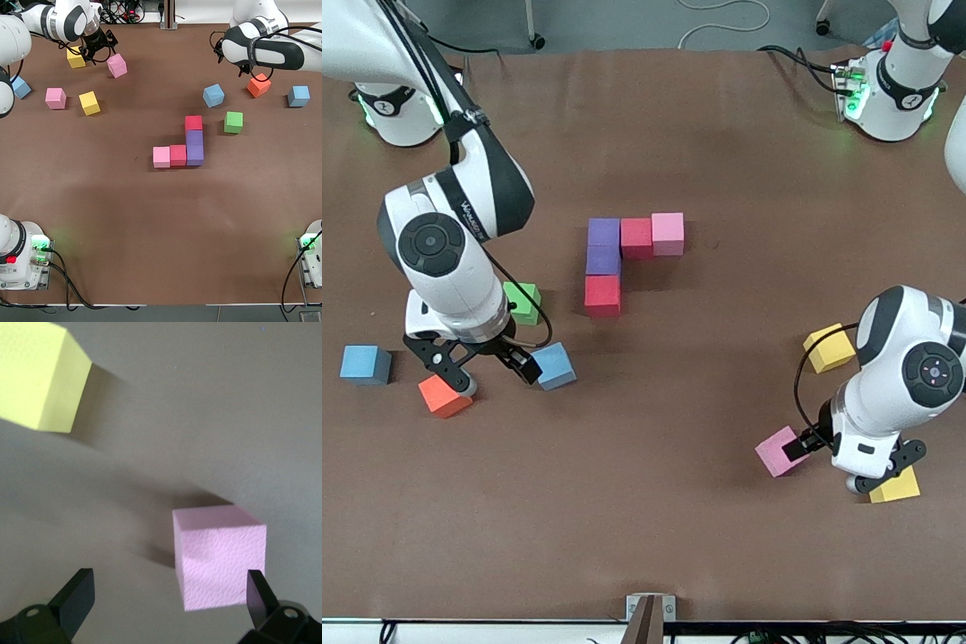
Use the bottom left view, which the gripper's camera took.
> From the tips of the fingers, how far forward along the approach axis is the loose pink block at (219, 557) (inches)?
Roughly 0.6 inches.
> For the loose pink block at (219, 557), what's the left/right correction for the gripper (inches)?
Right 1.3 inches.
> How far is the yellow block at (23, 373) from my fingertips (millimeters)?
Roughly 151 millimeters.
